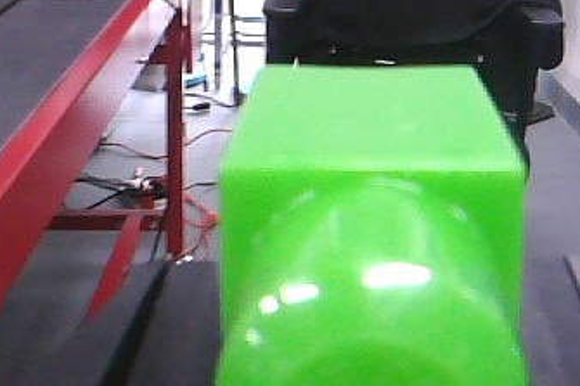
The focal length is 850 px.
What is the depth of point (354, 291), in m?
0.077
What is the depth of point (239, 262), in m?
0.087
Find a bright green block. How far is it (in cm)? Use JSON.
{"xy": [373, 376], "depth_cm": 7.6}
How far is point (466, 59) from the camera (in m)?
1.956
